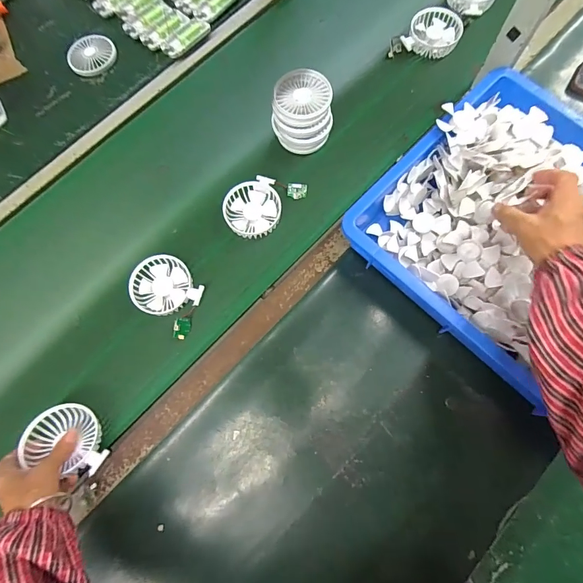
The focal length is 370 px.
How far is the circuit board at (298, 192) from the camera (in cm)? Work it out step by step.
Edges: (286, 191), (307, 191)
Actual span ≈ 3.4 cm
Span in the image = 307 − 286 = 21 px
Distance from the camera = focal length × actual span / span in the image = 370 × 3.4 / 21 = 59.9 cm
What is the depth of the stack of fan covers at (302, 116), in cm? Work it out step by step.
Edges: (302, 68), (302, 155)
Actual span ≈ 13.8 cm
Span in the image = 155 − 68 = 87 px
Distance from the camera = focal length × actual span / span in the image = 370 × 13.8 / 87 = 58.7 cm
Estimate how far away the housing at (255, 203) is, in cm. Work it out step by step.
Edges: (256, 176), (256, 238)
Actual span ≈ 10.0 cm
Span in the image = 238 − 176 = 62 px
Distance from the camera = focal length × actual span / span in the image = 370 × 10.0 / 62 = 59.7 cm
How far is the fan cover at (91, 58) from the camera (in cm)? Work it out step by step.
Edges: (66, 55), (117, 55)
Actual span ≈ 9.0 cm
Span in the image = 117 − 66 = 51 px
Distance from the camera = focal length × actual span / span in the image = 370 × 9.0 / 51 = 65.3 cm
